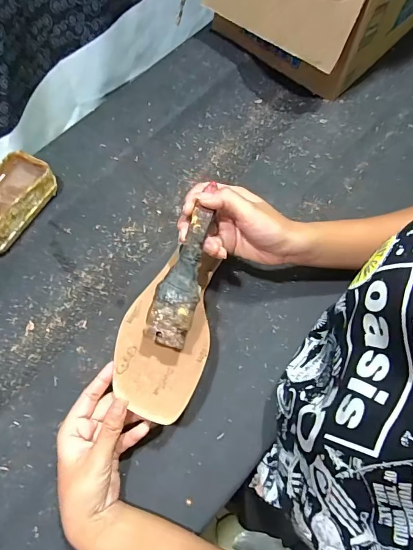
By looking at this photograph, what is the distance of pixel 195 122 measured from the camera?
54.9 centimetres

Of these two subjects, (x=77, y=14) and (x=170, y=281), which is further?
(x=77, y=14)

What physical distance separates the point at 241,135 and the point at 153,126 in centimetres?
13.4

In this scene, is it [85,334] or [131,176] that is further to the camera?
[131,176]

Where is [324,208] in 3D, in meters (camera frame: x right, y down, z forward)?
(0.149, -0.085, 0.484)

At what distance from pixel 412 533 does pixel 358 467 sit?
0.035 m

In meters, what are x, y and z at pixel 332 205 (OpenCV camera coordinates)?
(0.161, -0.089, 0.486)

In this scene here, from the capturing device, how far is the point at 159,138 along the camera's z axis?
0.528 meters

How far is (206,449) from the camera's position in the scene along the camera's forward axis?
0.366m

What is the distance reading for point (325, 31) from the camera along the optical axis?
1.518ft

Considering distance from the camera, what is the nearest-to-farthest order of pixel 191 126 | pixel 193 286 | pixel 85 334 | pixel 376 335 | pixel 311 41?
pixel 376 335 < pixel 193 286 < pixel 85 334 < pixel 311 41 < pixel 191 126

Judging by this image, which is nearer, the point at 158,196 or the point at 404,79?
the point at 158,196

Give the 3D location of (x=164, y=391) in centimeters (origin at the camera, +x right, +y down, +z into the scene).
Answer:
(-3.8, 10.5, 32.7)

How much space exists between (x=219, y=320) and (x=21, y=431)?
0.237m

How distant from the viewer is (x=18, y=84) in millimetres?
546

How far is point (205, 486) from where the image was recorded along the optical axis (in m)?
0.353

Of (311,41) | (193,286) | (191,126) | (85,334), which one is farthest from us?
(191,126)

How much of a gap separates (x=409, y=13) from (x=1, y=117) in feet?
1.949

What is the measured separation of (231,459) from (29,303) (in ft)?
0.972

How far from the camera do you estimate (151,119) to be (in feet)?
1.729

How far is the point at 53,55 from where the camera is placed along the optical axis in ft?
1.988

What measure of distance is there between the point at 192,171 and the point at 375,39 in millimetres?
292

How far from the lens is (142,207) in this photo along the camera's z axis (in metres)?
0.502
